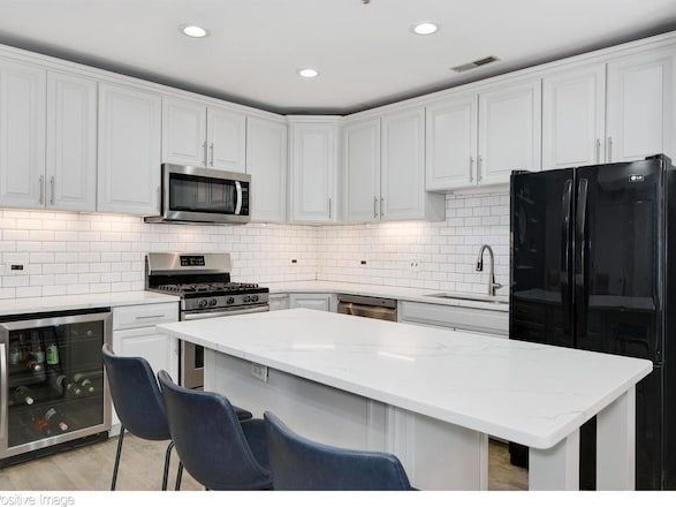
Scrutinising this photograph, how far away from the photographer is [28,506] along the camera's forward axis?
4.06ft

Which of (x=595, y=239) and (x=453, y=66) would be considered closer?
(x=595, y=239)

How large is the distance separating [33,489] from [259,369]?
156 cm

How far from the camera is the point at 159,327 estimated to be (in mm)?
2277

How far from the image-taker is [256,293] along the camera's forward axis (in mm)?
4026

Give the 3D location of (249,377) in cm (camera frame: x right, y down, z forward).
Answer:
(-37, 51, 215)

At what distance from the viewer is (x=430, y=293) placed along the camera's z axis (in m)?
4.14

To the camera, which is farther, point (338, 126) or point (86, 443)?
point (338, 126)

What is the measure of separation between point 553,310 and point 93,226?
3101 mm

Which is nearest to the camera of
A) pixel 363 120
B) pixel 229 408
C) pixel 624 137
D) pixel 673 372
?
pixel 229 408

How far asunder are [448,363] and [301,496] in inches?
32.5

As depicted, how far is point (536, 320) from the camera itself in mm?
2845

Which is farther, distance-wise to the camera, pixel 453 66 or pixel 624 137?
pixel 453 66

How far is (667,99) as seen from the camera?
113 inches

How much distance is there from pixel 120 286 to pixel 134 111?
1283mm

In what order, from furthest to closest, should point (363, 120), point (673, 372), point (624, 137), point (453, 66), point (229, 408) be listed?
1. point (363, 120)
2. point (453, 66)
3. point (624, 137)
4. point (673, 372)
5. point (229, 408)

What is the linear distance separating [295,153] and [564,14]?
2430 millimetres

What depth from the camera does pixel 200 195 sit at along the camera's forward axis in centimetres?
400

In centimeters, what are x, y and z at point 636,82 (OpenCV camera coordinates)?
(172, -99, 300)

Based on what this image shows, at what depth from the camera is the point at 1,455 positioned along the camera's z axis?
9.23 ft

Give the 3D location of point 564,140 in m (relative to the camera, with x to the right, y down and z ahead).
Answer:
(1.43, -0.72, 3.28)

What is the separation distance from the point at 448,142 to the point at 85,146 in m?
2.54

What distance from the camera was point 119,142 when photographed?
3.57 metres
